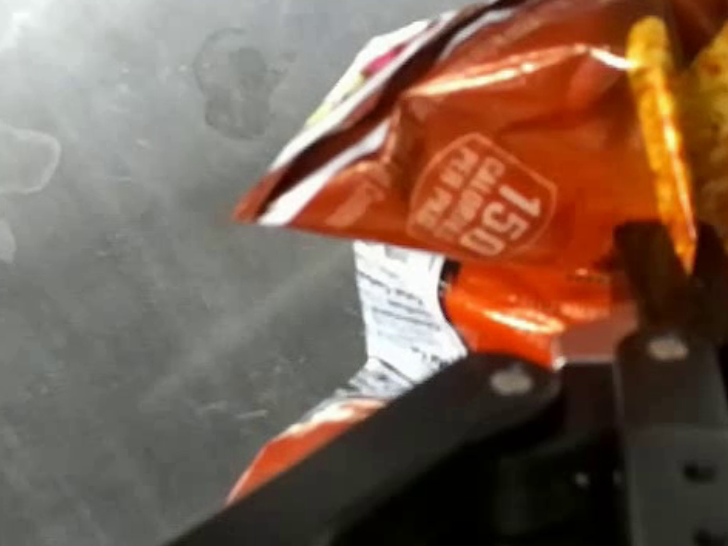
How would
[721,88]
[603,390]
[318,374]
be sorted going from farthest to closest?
1. [318,374]
2. [721,88]
3. [603,390]

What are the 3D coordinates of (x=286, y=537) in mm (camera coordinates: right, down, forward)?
(-6, 22, 99)

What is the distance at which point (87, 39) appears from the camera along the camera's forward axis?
248 mm

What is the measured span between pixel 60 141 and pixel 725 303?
17.1cm

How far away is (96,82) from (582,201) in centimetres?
13.3

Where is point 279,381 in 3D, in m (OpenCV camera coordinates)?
(-0.020, 0.026, 0.276)

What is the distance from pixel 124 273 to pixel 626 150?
151mm

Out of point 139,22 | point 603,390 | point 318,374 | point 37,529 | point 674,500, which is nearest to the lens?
point 674,500

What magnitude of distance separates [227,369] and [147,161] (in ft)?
0.180

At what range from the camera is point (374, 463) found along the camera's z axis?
0.108 meters

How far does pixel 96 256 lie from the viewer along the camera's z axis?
0.890ft

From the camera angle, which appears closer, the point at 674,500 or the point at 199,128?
the point at 674,500

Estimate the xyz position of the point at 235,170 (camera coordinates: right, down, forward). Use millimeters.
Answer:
(-28, -23, 253)

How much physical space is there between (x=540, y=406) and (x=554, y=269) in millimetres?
53

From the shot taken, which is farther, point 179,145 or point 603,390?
point 179,145

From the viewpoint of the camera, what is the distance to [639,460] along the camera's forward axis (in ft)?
0.316

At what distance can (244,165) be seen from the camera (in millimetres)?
253

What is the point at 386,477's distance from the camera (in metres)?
0.105

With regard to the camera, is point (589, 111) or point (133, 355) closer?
point (589, 111)

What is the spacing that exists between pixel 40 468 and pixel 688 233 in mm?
202

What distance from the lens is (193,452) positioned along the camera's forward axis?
29.0 centimetres

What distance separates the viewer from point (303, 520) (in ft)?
0.329

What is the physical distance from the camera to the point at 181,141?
25.4cm
